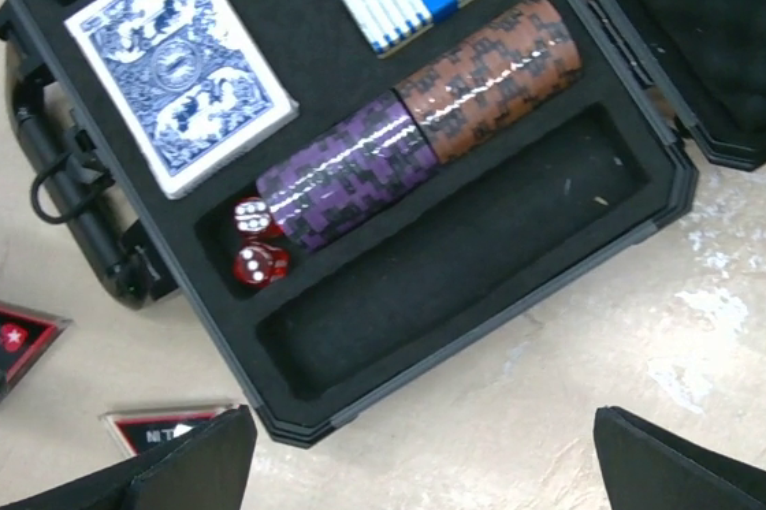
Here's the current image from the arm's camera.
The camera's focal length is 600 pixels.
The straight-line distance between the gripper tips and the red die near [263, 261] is 138 mm.
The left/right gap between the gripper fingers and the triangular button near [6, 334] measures 226 mm to the left.
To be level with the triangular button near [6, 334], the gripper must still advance 130 mm.
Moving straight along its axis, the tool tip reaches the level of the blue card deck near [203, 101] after 150 mm.
